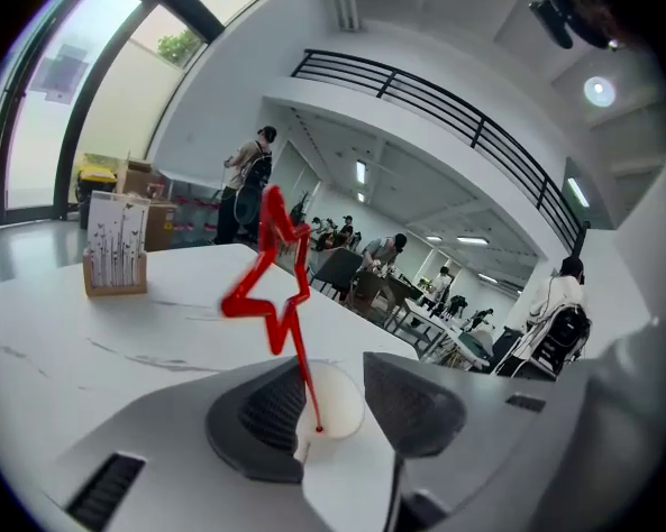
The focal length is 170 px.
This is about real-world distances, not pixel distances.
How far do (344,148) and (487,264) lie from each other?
15.942 feet

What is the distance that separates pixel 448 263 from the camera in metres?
4.452

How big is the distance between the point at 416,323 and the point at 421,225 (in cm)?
273.2

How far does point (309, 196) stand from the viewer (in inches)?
189.82

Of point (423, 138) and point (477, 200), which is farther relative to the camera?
point (477, 200)

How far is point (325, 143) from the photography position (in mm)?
3568

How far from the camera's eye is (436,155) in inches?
69.54

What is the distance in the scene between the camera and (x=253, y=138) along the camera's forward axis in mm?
2406

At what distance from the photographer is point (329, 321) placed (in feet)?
1.392

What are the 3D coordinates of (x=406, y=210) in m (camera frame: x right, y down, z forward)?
(1.986, -1.528, 4.340)

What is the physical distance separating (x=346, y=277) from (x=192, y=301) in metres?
1.507

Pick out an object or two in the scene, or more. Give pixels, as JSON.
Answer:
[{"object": "star stick", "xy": [298, 338]}]

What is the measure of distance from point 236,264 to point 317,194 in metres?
4.813

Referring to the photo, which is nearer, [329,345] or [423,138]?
[329,345]

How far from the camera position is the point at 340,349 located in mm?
340

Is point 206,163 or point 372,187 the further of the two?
point 372,187

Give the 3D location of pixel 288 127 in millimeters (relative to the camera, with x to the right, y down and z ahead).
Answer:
(-932, -2917, 2956)

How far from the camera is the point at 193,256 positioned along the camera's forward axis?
1.169 feet
